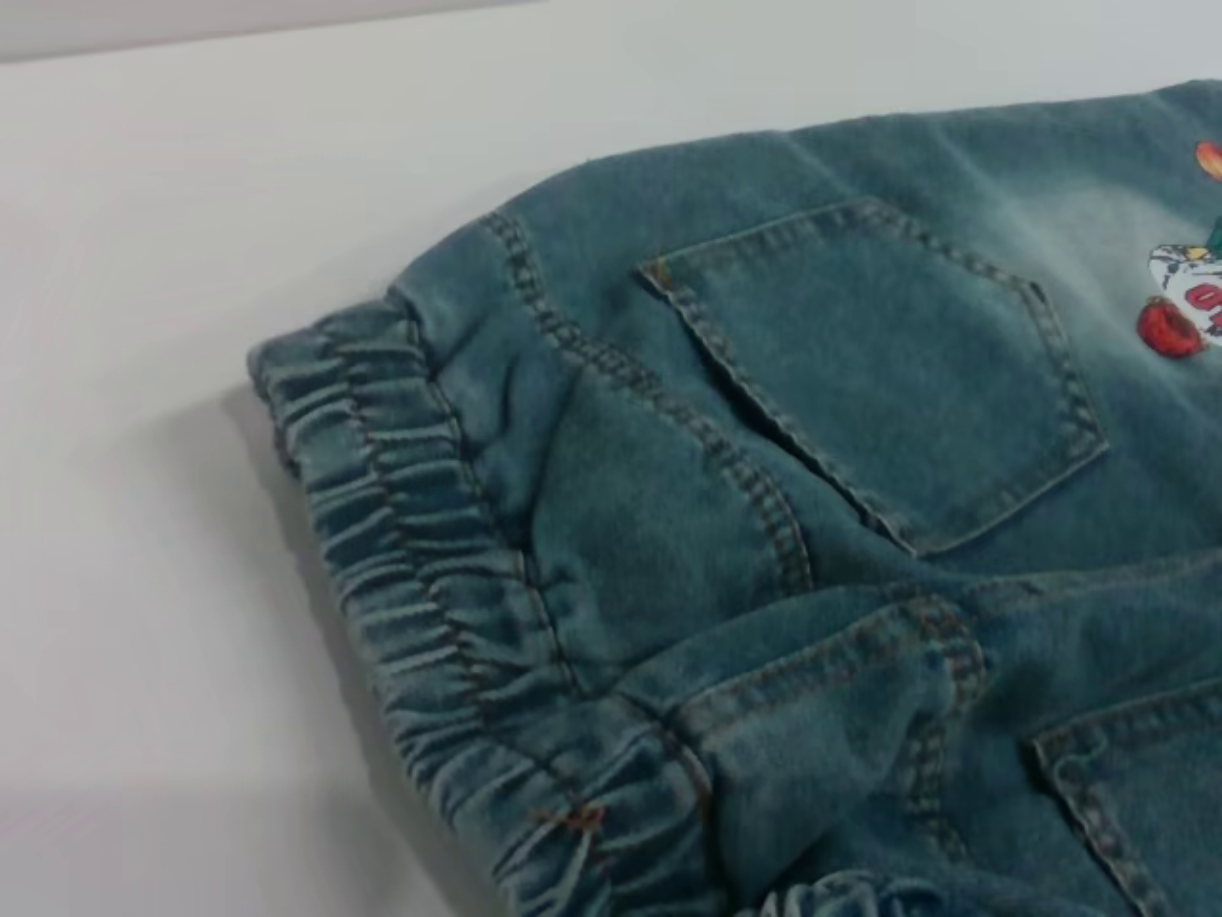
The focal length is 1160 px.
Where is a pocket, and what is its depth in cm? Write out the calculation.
Location: (909, 367)
Endpoints: (793, 216), (1013, 512)
Apparent size = √((1013 − 793)² + (512 − 216)²) = 369 px
True size ≈ 13.4 cm
Distance from the camera = focal length × true size / apparent size = 1160 × 13.4 / 369 = 42.1 cm
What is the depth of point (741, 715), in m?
0.282
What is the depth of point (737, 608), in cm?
30.8
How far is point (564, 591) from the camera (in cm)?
30.0
